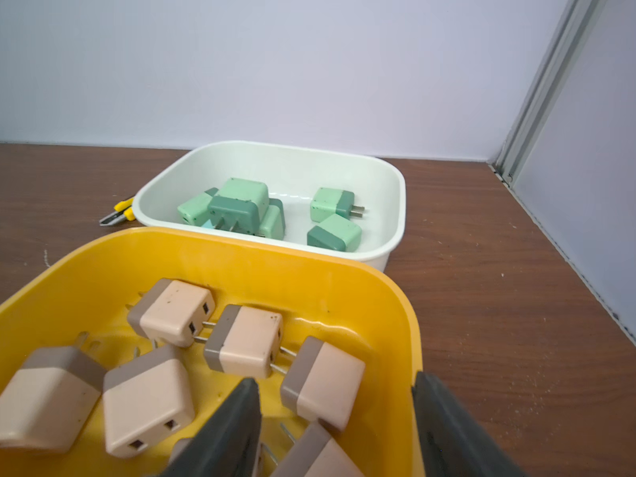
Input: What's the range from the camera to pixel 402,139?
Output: about 0.467 metres
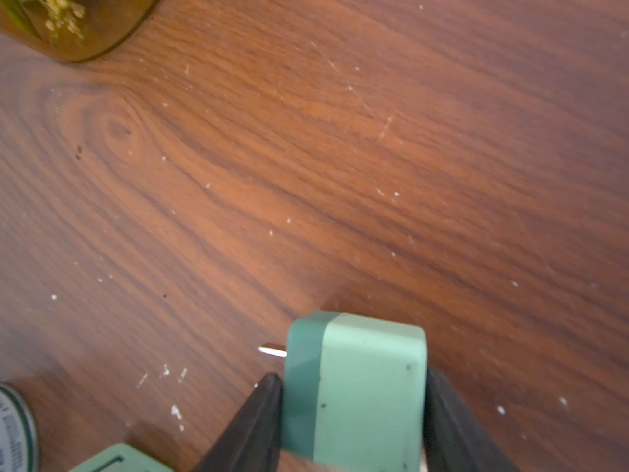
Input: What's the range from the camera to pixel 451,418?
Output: about 0.066 metres
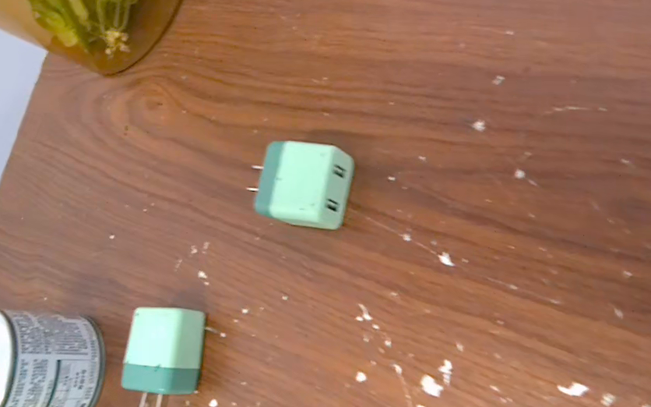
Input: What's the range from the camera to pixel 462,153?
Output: about 0.280 metres
